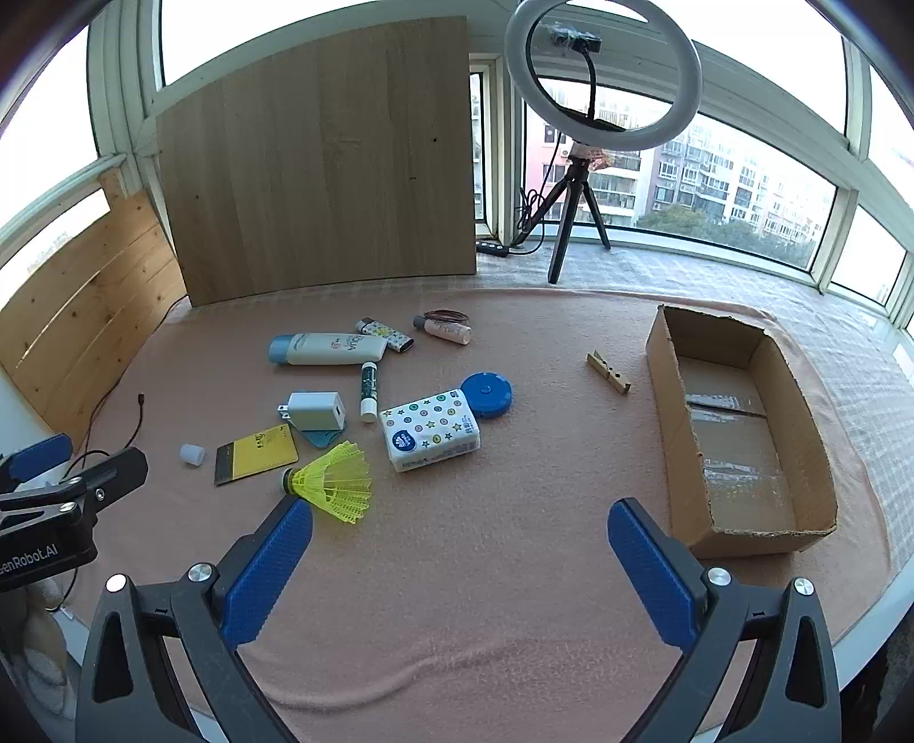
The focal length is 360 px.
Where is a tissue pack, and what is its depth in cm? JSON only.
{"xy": [432, 430], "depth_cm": 28.0}
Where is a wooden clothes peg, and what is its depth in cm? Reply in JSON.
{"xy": [609, 372], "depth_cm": 33.6}
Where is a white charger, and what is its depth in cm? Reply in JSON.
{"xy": [315, 410], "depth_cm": 29.0}
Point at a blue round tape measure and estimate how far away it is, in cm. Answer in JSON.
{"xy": [486, 393], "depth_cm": 32.2}
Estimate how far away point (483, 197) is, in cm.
54.4
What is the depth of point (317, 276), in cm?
49.4
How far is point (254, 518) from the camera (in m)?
0.258
